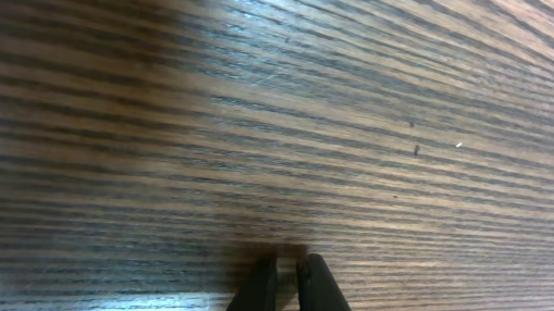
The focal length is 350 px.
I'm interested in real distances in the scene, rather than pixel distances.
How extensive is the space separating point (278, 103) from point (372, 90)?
24 mm

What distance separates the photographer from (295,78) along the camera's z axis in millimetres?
77

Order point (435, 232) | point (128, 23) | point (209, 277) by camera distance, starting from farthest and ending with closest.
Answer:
point (435, 232), point (209, 277), point (128, 23)

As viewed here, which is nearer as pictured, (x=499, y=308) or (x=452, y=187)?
(x=452, y=187)

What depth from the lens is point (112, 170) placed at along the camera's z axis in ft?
0.239

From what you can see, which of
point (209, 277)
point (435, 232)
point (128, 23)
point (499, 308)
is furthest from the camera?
point (499, 308)

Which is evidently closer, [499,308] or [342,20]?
[342,20]

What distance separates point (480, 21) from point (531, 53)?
0.022 metres

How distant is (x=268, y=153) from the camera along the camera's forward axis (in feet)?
0.271

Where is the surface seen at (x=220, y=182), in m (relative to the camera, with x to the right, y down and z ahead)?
(-0.013, 0.006, 0.082)

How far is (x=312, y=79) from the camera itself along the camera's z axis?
7.9 cm

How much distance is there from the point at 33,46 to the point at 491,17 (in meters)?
0.101

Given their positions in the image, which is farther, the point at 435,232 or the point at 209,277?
the point at 435,232

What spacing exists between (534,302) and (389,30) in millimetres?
145

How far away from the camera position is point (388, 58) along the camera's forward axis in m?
0.082

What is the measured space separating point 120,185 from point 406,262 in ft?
0.291

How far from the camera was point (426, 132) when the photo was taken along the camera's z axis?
0.095 m

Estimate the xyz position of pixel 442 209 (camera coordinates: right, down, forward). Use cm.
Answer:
(5.1, 1.7, 10.9)

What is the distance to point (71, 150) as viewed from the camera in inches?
2.71

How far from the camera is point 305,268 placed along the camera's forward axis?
9.2 cm

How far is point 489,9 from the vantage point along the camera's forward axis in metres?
0.086

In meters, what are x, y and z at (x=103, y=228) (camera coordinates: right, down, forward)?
(-0.038, 0.016, 0.077)
